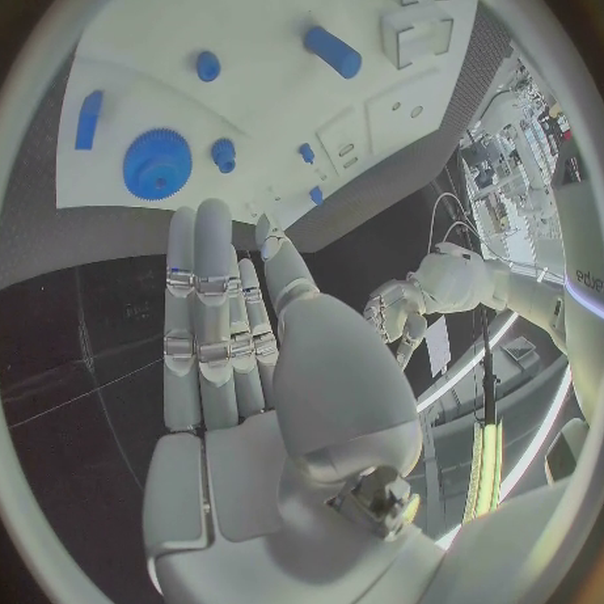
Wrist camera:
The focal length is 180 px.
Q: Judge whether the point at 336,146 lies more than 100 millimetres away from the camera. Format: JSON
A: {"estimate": true}
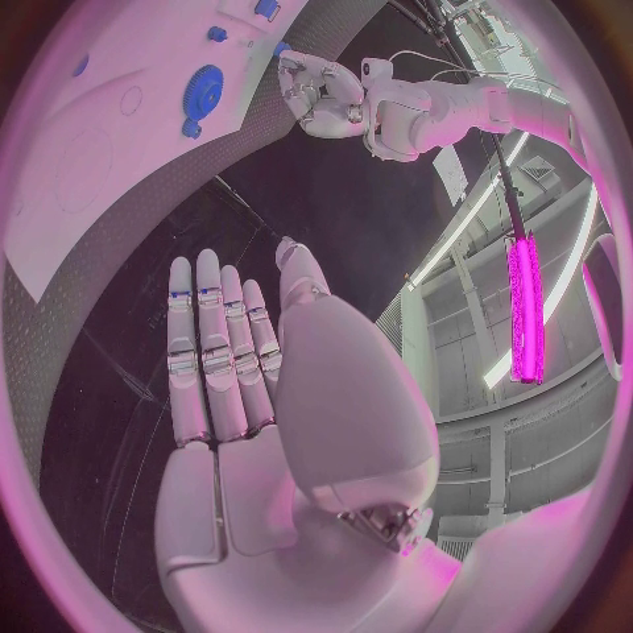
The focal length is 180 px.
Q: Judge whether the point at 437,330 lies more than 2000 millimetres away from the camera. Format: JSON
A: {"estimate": true}
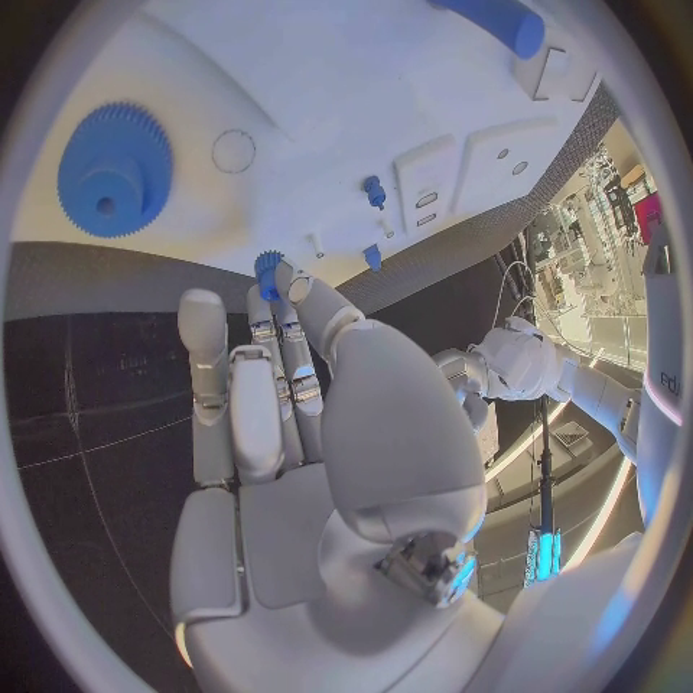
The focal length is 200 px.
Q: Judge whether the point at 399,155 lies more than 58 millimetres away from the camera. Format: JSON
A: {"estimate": true}
